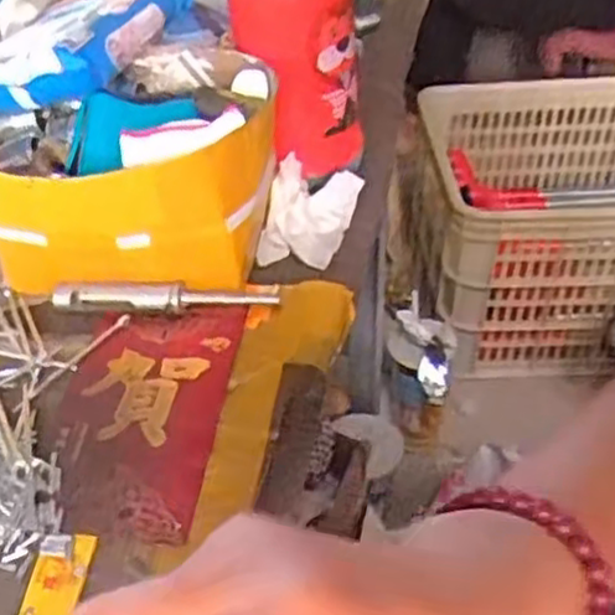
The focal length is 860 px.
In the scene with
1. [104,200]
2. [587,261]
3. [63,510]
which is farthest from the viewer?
[587,261]

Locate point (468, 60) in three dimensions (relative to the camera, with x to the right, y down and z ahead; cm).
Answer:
(30.0, -46.7, 167.2)

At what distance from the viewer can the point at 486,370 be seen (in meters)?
1.263

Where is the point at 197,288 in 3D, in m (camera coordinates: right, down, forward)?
(-0.066, -0.012, 0.514)

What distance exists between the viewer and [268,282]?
52.3 centimetres

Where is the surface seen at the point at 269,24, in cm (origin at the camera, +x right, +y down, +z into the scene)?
(-2.3, -17.1, 52.2)

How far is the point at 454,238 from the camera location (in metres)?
1.116

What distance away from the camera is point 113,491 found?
15.79 inches

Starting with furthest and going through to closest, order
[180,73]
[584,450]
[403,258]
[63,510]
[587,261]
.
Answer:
[403,258] → [587,261] → [180,73] → [63,510] → [584,450]

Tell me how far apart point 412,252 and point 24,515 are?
3.199ft

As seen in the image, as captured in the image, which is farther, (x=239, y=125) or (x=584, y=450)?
(x=239, y=125)

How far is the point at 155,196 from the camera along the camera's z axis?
0.464 meters

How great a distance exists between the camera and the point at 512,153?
1438 millimetres

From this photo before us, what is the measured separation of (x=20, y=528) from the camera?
1.268 ft

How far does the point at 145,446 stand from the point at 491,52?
1.475 m

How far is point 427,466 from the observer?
3.843ft

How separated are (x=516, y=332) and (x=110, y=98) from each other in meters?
0.844

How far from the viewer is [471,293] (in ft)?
3.861

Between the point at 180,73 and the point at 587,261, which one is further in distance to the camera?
the point at 587,261

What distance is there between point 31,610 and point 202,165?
0.239m

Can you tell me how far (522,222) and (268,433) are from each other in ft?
2.474

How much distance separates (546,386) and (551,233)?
26.2cm

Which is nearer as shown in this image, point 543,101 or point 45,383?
point 45,383
